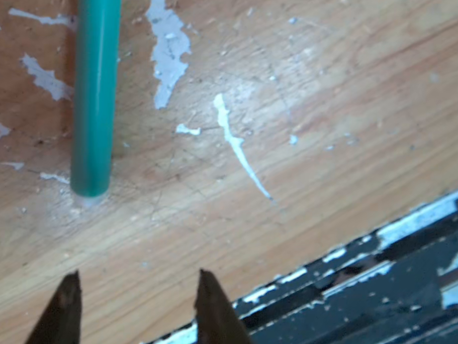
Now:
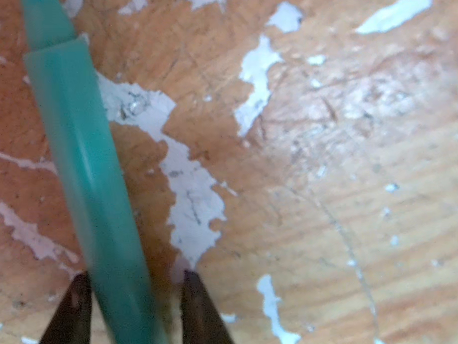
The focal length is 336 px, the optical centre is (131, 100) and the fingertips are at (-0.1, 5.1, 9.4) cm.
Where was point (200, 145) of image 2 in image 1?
out of view
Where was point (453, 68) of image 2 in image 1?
out of view
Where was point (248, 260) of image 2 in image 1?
[207, 83]
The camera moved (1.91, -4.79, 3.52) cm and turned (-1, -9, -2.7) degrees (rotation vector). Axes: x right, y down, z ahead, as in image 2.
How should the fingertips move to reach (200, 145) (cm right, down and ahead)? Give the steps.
In image 1: out of view, so can't triangulate
Depth by eye ≈ 8.6 cm
Right of the camera = (x - centre x) * depth / focal length = (200 - 131) * 8.6 / 336 = 1.8 cm
Down from the camera = (y - centre y) * depth / focal length = (145 - 100) * 8.6 / 336 = 1.2 cm
From the fingertips = (right, down, depth) - fingertips = (1.8, 1.2, 8.6) - (-0.1, 5.1, 9.4) = (1.9, -3.9, -0.8) cm
Would closing now pinch that exact spot? no
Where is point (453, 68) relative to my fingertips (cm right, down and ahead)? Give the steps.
In image 1: out of view, so can't triangulate
Depth by eye ≈ 7.5 cm
Right of the camera = (x - centre x) * depth / focal length = (453 - 131) * 7.5 / 336 = 7.2 cm
Down from the camera = (y - centre y) * depth / focal length = (68 - 100) * 7.5 / 336 = -0.7 cm
From the fingertips = (right, down, depth) - fingertips = (7.2, -0.7, 7.5) - (-0.1, 5.1, 9.4) = (7.3, -5.8, -1.9) cm
Would closing now pinch that exact spot? no
